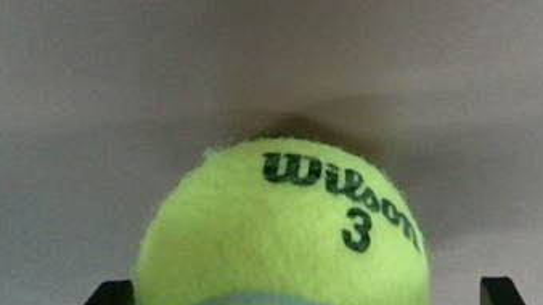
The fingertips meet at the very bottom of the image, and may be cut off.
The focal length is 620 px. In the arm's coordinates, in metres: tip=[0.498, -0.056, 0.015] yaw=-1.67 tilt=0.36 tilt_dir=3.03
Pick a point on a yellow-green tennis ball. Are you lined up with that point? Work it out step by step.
Yellow-green tennis ball: pixel (283, 272)
Going straight down, the gripper lands at: (308, 292)
Gap right in the image ~ -0.003 m
Gap up in the image ~ 0.036 m
Image right, in the arm's axes = (cos(yaw), sin(yaw)) = (cos(-1.67), sin(-1.67)) = (-0.099, -0.995)
Image up, in the arm's axes = (-sin(yaw), cos(yaw)) = (0.995, -0.099)
Move = gap right * image right + gap up * image up = -0.003 * (-0.099, -0.995) + 0.036 * (0.995, -0.099) = (0.036, -0.001) m
Target = tip + move = (0.498, -0.056) + (0.036, -0.001) = (0.534, -0.057) m
Length of the move = sqrt(0.036**2 + (-0.001)**2) = 0.036 m
Lined up (within 0.02 m)? 0.036 >= 0.02, so no
